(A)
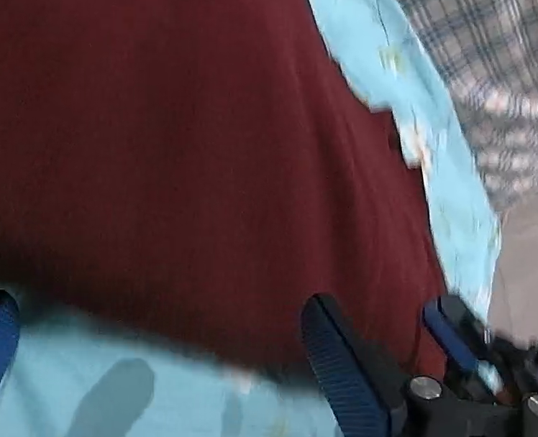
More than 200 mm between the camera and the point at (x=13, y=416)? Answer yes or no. No.
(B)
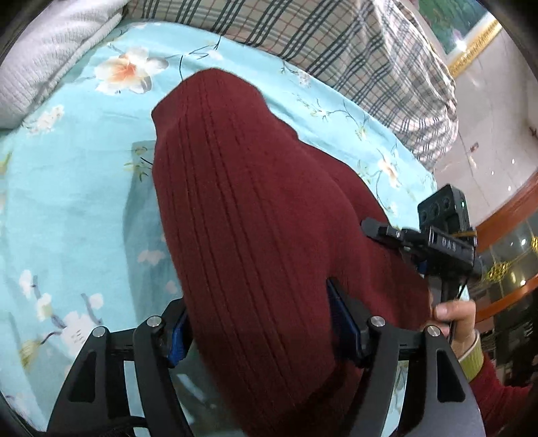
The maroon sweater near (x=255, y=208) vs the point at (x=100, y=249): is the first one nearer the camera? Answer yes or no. Yes.
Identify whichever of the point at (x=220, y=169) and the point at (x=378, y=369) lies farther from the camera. point at (x=220, y=169)
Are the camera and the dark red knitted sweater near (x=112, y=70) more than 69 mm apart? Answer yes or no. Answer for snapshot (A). Yes.
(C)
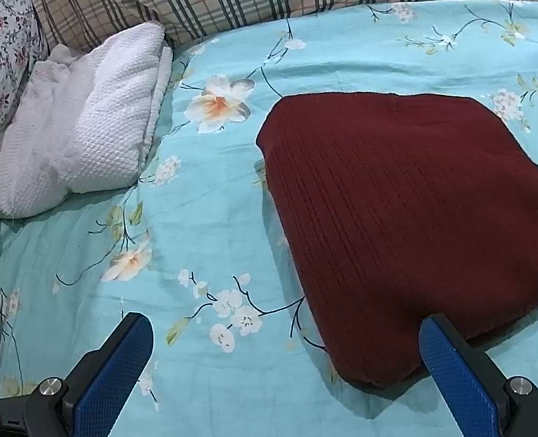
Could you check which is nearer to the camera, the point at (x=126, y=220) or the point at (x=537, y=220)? point at (x=537, y=220)
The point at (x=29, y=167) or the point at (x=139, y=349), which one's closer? point at (x=139, y=349)
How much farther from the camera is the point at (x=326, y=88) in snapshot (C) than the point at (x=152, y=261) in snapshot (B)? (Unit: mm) 298
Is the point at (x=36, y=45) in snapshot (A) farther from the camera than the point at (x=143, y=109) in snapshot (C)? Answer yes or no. No.
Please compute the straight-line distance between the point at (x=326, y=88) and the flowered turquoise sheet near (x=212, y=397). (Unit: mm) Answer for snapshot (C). 393
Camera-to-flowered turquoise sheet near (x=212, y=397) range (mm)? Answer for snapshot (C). 233
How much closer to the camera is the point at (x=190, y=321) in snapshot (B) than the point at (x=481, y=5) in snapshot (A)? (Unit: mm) 509
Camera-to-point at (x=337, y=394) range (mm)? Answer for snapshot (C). 213
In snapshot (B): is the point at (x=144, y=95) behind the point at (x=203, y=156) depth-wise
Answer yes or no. Yes.
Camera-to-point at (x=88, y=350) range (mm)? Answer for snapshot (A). 126
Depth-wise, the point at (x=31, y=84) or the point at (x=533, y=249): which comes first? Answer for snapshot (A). point at (x=31, y=84)
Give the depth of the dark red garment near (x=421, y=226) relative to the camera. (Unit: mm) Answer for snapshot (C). 209
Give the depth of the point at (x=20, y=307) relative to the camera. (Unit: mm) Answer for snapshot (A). 111
